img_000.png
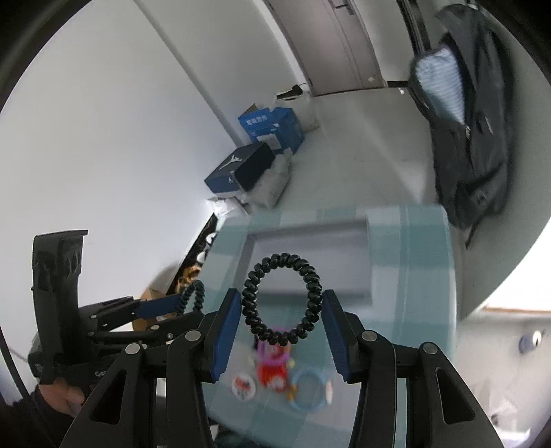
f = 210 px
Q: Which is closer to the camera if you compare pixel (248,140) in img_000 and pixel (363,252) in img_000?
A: Pixel (363,252) in img_000.
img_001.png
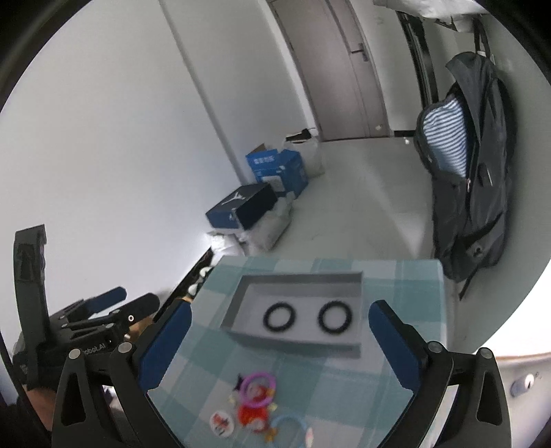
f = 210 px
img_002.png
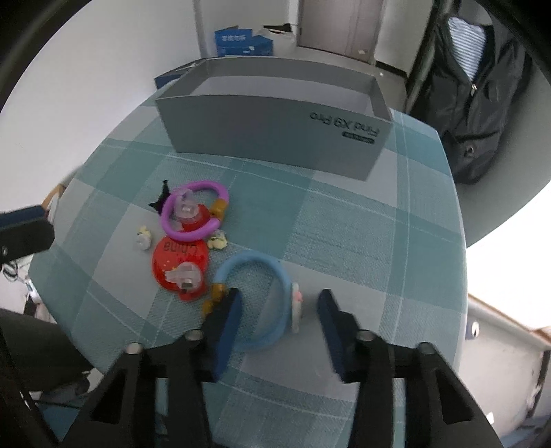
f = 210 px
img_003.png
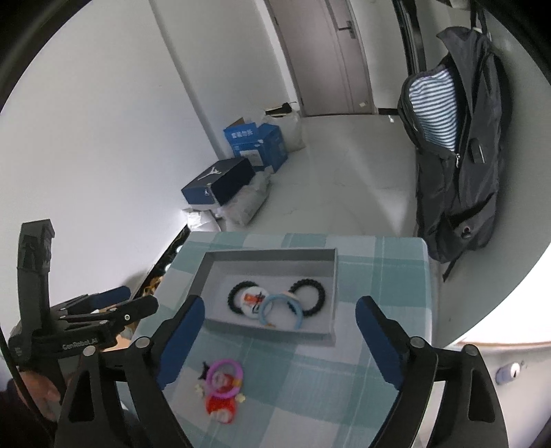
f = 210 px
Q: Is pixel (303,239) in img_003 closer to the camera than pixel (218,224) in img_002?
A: No.
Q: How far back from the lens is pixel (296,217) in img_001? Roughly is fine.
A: Roughly 4 feet.
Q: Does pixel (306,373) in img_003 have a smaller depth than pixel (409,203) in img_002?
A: No.
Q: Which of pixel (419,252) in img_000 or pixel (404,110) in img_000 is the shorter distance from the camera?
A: Pixel (419,252) in img_000.
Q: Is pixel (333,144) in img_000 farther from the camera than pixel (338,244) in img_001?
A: Yes.
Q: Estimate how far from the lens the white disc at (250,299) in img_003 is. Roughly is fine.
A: Roughly 1 foot.
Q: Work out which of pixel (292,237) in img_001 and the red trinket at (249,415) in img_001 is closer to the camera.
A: The red trinket at (249,415) in img_001.
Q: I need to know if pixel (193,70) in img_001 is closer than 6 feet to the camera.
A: Yes.
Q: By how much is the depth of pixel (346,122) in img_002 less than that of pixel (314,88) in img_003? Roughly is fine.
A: 6 feet.
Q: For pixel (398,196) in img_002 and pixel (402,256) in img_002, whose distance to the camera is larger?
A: Pixel (398,196) in img_002.
